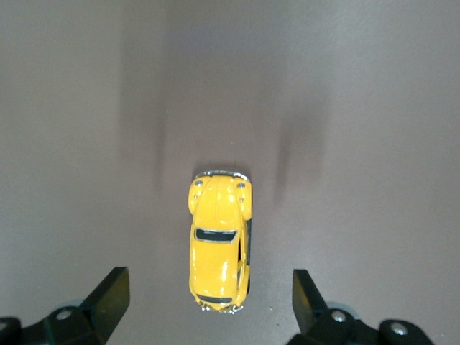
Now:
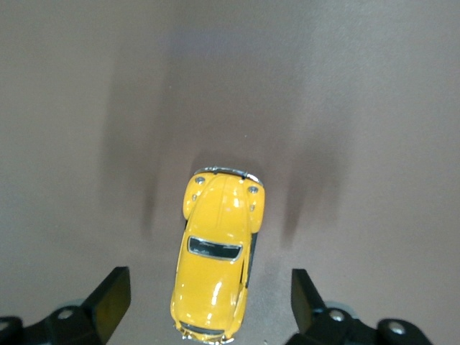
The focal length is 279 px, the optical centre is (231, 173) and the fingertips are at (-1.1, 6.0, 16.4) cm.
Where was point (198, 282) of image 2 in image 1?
[206, 263]
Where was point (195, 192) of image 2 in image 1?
[196, 193]
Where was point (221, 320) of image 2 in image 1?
[228, 291]
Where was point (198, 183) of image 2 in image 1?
[198, 186]
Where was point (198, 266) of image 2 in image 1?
[204, 250]
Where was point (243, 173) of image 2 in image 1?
[233, 173]
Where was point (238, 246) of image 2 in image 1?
[233, 231]
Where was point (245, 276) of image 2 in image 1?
[243, 254]
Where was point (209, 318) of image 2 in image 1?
[222, 291]
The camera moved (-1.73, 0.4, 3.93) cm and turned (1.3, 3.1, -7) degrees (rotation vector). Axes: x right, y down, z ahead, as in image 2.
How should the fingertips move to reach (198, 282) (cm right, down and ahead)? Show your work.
Same point in image 1: (206, 263)
Lens distortion: small
With the camera's turn undone = (206, 263) rotated by (-1.3, -3.1, 7) degrees = (179, 266)
Shift in x = 179 − 198 = -19 px
Pixels from centre = 179 − 231 = -52 px
Depth = (focal length × move right − pixels from centre × move ahead) / shift = (279 × (-1.73) − (-52) × 3.93) / (-19) = (-482.67 − (-204.36)) / (-19) = -278.31 / (-19) = 14.6 cm
Right of the camera = (x − centre x) × depth / focal length = (198 − 231) × 14.6 / 279 = -1.7 cm
Down from the camera = (y − centre y) × depth / focal length = (282 − 173) × 14.6 / 279 = 5.7 cm
From the fingertips = (right, down, depth) − fingertips = (-1.7, 5.7, 14.6) − (-1.1, 6.0, 16.4) = (-0.6, -0.3, -1.8) cm
If I closed now, would that point be between the fingertips? yes
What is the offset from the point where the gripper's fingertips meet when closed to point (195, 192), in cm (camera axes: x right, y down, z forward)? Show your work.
Same point in image 1: (196, 193)
Lens distortion: small
With the camera's turn undone = (196, 193) rotated by (-1.3, -3.1, 7) degrees = (178, 194)
Shift in x = 178 − 195 = -17 px
Pixels from centre = 178 − 231 = -53 px
Depth = (focal length × move right − pixels from centre × move ahead) / shift = (279 × (-1.73) − (-53) × 3.93) / (-17) = (-482.67 − (-208.29)) / (-17) = -274.38 / (-17) = 16.1 cm
Right of the camera = (x − centre x) × depth / focal length = (195 − 231) × 16.1 / 279 = -2.1 cm
Down from the camera = (y − centre y) × depth / focal length = (192 − 173) × 16.1 / 279 = 1.1 cm
From the fingertips = (right, down, depth) − fingertips = (-2.1, 1.1, 16.1) − (-1.1, 6.0, 16.4) = (-1.0, -4.9, -0.3) cm
If I closed now, would that point be between the fingertips? no
